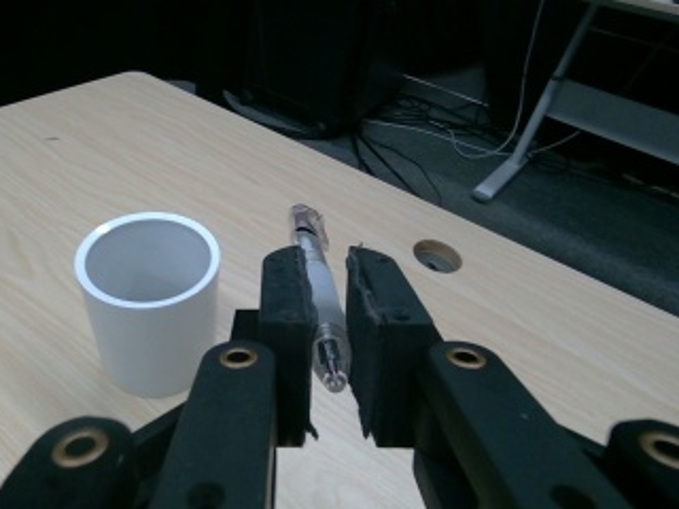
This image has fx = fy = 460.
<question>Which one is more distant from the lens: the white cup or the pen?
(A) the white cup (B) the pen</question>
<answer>A</answer>
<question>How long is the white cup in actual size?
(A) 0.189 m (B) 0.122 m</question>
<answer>B</answer>
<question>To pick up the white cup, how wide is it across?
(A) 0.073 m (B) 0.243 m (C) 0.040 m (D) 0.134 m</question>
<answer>A</answer>
